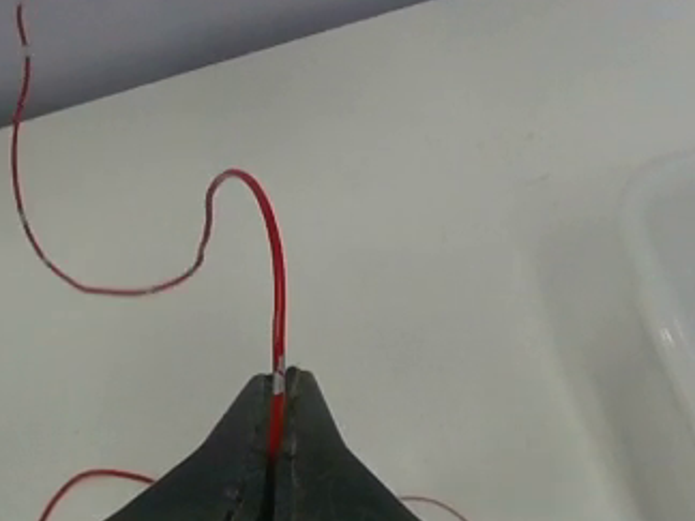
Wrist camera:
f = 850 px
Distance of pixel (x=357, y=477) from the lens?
Close to 9.5 centimeters.
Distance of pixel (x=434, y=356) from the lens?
Close to 44.5 centimeters.
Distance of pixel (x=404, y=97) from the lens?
Close to 55.7 centimeters.
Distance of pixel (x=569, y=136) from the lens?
Close to 52.0 centimeters.
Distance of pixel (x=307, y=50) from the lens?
Close to 59.6 centimeters.
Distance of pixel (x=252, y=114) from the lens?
Close to 56.6 centimeters.
